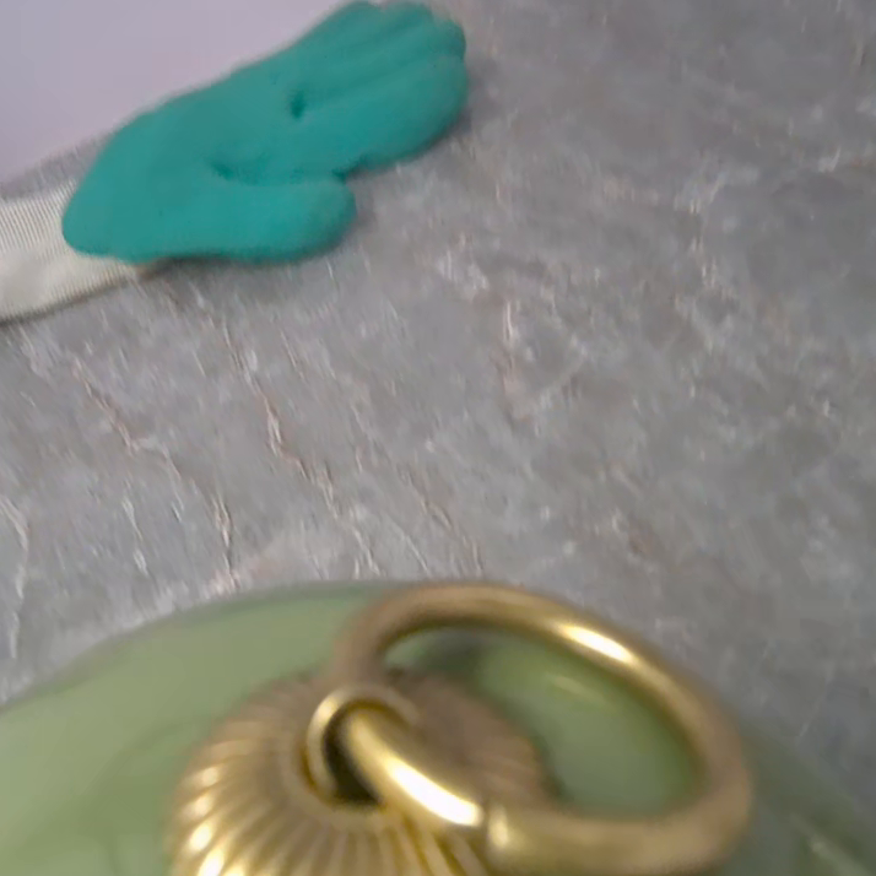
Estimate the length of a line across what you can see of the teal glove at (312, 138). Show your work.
Real size ≈ 16.2 cm
Edge pixels: (95, 255), (463, 58)
Size in the image = √((463 - 95)² + (255 - 58)²) = 417 px
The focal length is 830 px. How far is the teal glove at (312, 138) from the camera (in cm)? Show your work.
Depth = focal length × real size / size in the image = 830 × 16.2 / 417 = 32.2 cm
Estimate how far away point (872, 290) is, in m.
0.246
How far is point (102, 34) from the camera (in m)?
0.420
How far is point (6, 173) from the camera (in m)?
0.456
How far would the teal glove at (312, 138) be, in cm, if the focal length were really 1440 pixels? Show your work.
Depth = focal length × real size / size in the image = 1440 × 16.2 / 417 = 55.9 cm
